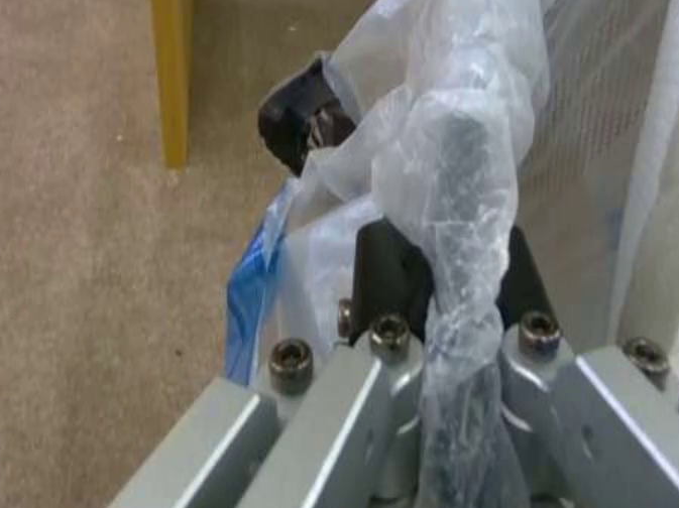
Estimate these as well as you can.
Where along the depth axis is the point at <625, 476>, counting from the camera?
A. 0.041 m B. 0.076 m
B

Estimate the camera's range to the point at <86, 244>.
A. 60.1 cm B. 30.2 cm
A

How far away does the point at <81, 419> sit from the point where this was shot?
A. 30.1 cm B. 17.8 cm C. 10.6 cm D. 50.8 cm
D

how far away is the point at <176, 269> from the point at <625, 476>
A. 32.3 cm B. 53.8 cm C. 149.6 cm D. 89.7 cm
B

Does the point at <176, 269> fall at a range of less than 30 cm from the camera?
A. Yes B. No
B

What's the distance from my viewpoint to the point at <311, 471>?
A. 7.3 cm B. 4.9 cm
A

